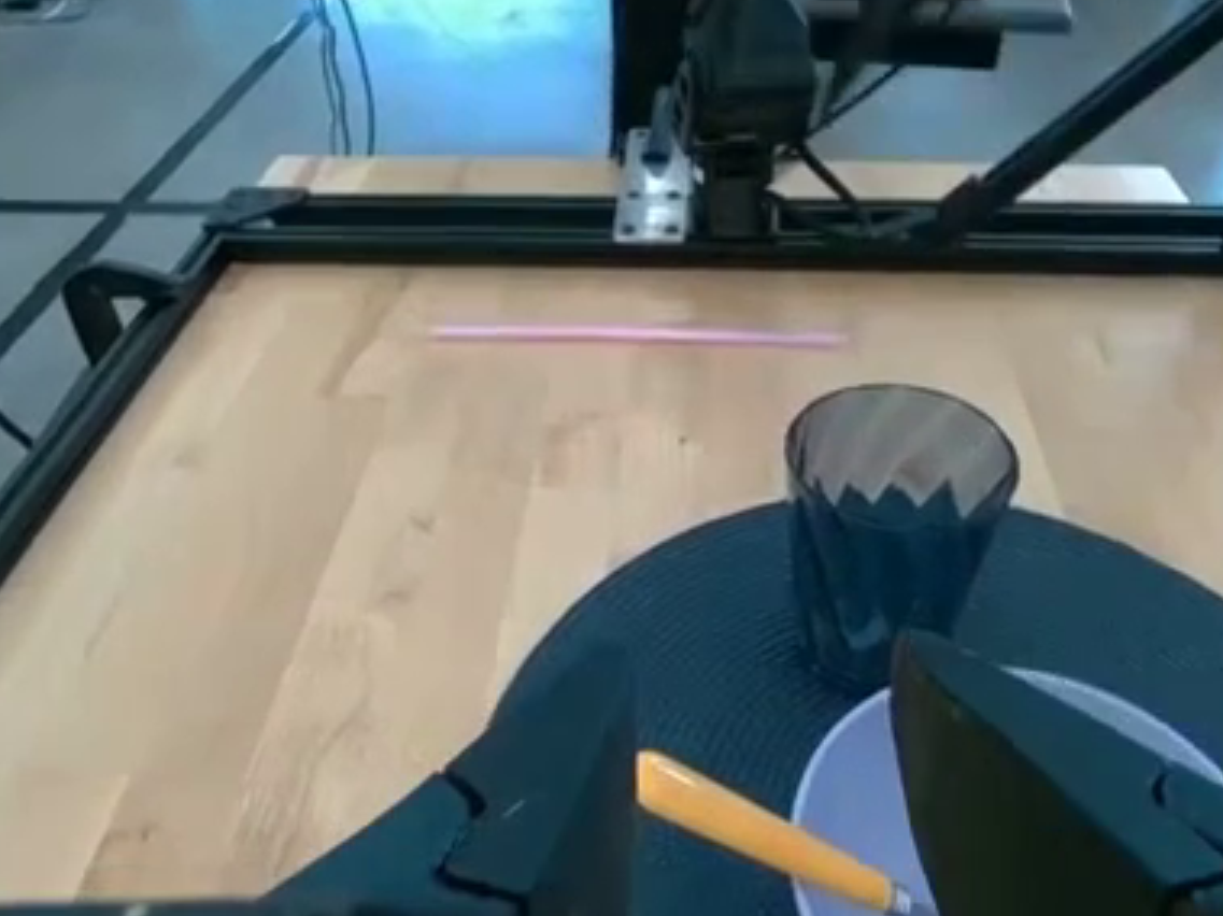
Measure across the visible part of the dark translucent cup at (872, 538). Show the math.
Real size ~ 7.5 cm
Edge pixels: (791, 543), (990, 531)
Size in the image = sqrt((990 - 791)**2 + (543 - 531)**2) = 199 px
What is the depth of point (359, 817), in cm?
41.5
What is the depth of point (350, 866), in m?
0.062
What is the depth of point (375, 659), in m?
0.476
